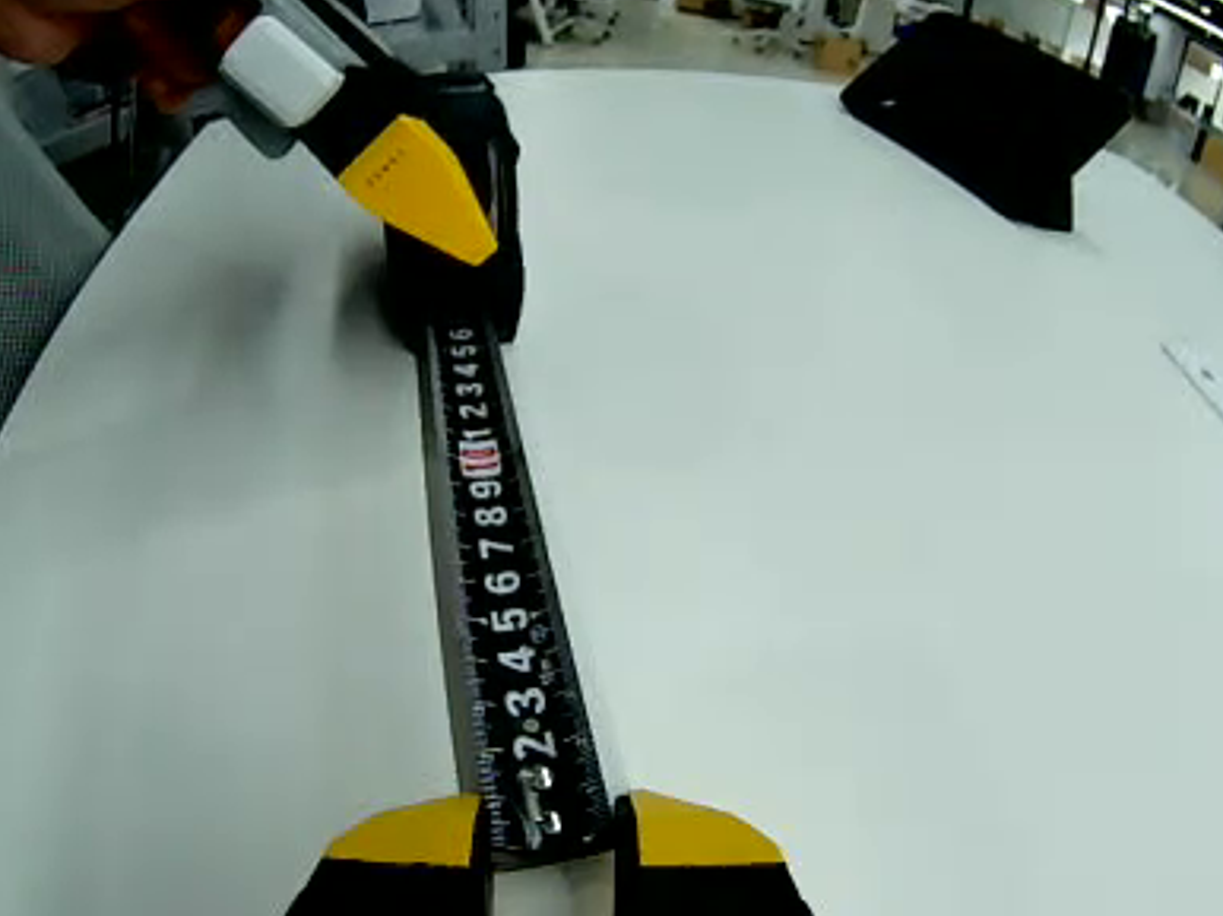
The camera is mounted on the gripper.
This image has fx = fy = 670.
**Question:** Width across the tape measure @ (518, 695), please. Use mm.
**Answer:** 24

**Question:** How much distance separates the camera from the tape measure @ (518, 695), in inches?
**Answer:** 4.8

